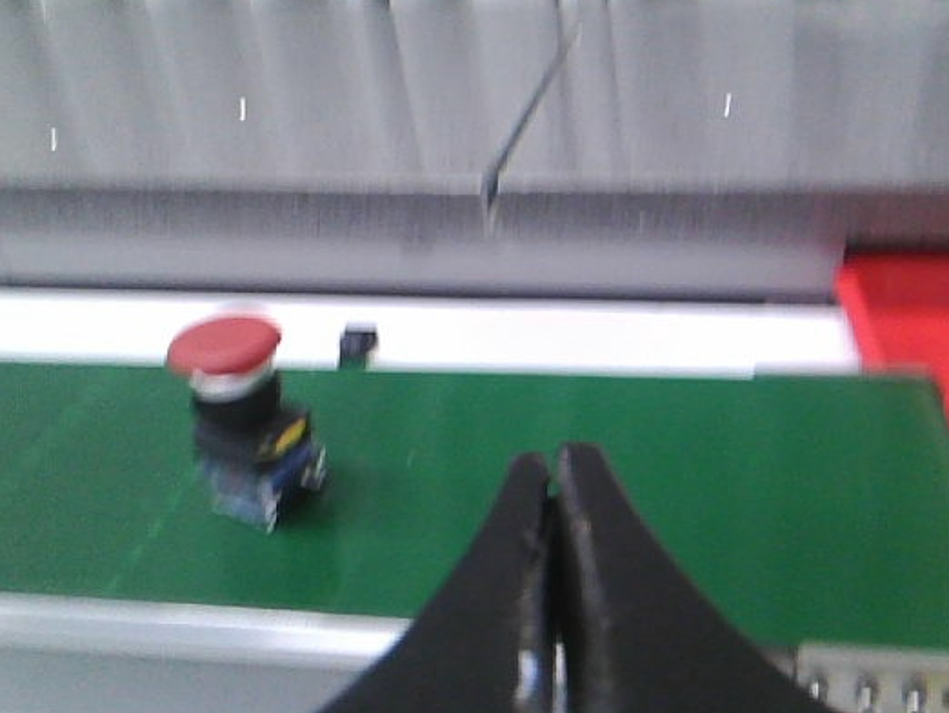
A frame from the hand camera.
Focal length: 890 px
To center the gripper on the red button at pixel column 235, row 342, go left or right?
Left, as far as I can tell.
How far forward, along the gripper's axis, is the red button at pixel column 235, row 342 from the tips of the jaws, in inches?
7.3in or so.
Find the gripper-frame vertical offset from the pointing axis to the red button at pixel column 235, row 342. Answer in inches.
Move 2.4in down.
